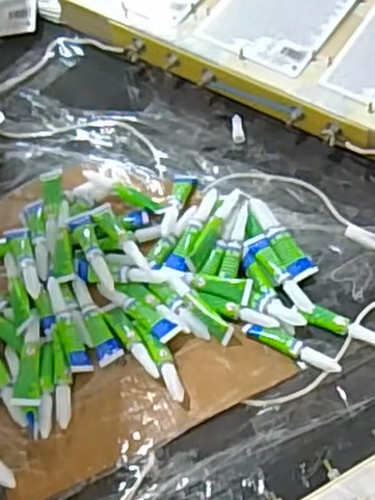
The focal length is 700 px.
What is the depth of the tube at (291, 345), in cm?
54.2
